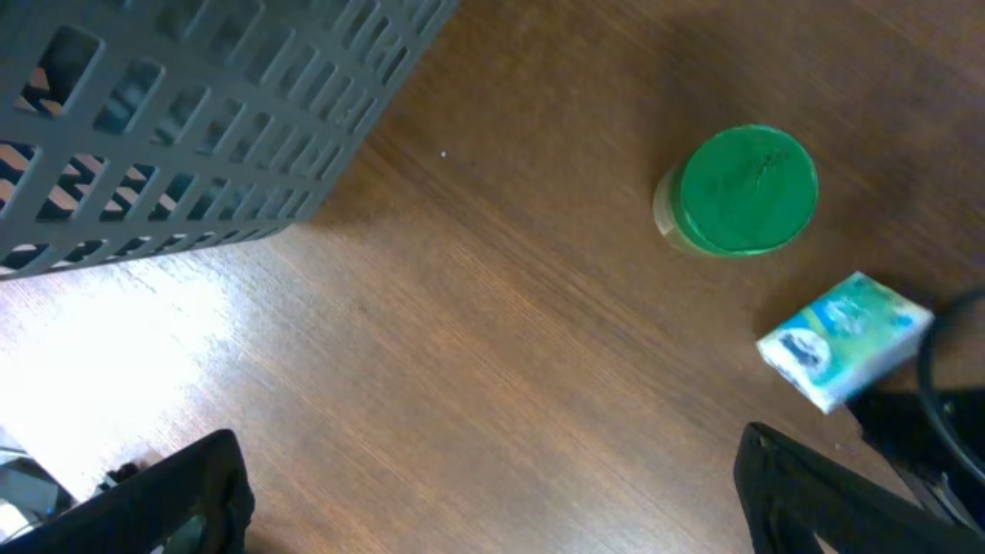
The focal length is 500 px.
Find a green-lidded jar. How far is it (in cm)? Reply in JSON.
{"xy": [745, 188], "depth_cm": 25.1}
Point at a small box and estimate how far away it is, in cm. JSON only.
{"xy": [845, 339], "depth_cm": 28.7}
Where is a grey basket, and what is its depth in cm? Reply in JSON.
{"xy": [183, 125], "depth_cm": 18.5}
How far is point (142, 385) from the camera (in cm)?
40.6
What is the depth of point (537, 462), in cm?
36.0
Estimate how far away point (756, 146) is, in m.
0.25
